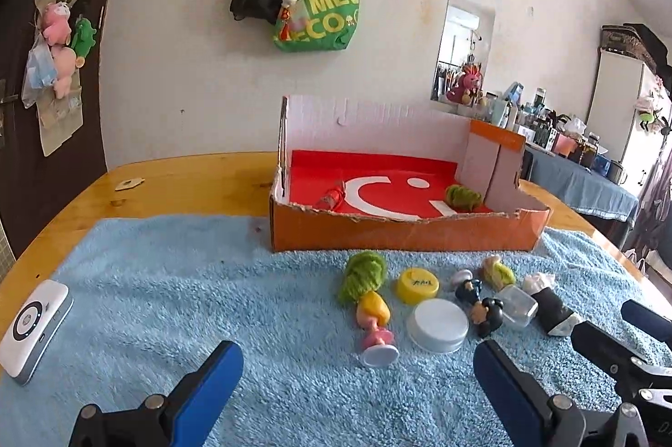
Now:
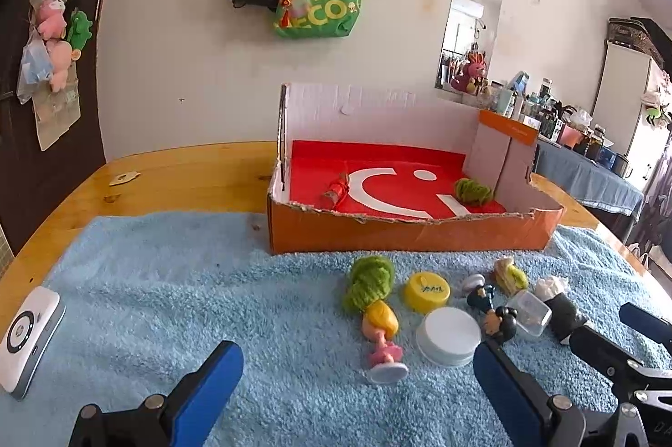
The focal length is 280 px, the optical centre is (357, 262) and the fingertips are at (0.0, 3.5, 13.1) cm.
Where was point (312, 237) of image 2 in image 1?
[311, 236]
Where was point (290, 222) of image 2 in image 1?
[290, 222]
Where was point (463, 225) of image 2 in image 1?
[451, 224]
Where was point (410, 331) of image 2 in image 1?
[401, 320]
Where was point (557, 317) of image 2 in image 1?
[544, 309]
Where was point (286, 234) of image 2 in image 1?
[287, 233]
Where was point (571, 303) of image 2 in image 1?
[558, 297]
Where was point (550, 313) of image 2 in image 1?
[536, 306]
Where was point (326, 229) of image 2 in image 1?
[323, 228]
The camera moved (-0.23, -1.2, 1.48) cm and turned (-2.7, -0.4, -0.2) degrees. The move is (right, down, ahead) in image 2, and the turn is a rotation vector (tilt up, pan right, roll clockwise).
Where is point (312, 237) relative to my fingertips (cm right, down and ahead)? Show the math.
In image 1: (311, 236)
Lens distortion: small
Without the rotation = (311, 236) rotated by (2.7, 0.4, 0.2) degrees = (313, 223)
Shift in y = 223 - 237 = -14 px
Pixels from centre = 223 - 262 = -39 px
Depth = (focal length · move down - pixels from centre · move ahead) / shift = (280 · (-1.2) - (-39) · 1.48) / (-14) = (-336 - (-57.72)) / (-14) = -278.28 / (-14) = 19.9 cm
Right of the camera = (x - centre x) · depth / focal length = (312 - 357) · 19.9 / 280 = -3.2 cm
Down from the camera = (y - centre y) · depth / focal length = (237 - 262) · 19.9 / 280 = -1.8 cm
From the fingertips = (right, down, depth) - fingertips = (-3.2, -1.8, 19.9) - (0.0, 3.5, 13.1) = (-3.2, -5.3, 6.8) cm
If I closed now, would that point be between the fingertips? no
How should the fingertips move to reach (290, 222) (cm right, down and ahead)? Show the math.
In image 1: (290, 222)
Lens distortion: small
Without the rotation = (290, 222) rotated by (2.7, 0.4, 0.2) degrees = (292, 208)
Shift in y = 208 - 222 = -14 px
Pixels from centre = 208 - 262 = -54 px
Depth = (focal length · move down - pixels from centre · move ahead) / shift = (280 · (-1.2) - (-54) · 1.48) / (-14) = (-336 - (-79.92)) / (-14) = -256.08 / (-14) = 18.3 cm
Right of the camera = (x - centre x) · depth / focal length = (290 - 357) · 18.3 / 280 = -4.4 cm
Down from the camera = (y - centre y) · depth / focal length = (222 - 262) · 18.3 / 280 = -2.6 cm
From the fingertips = (right, down, depth) - fingertips = (-4.4, -2.6, 18.3) - (0.0, 3.5, 13.1) = (-4.4, -6.1, 5.2) cm
If I closed now, would that point be between the fingertips? no
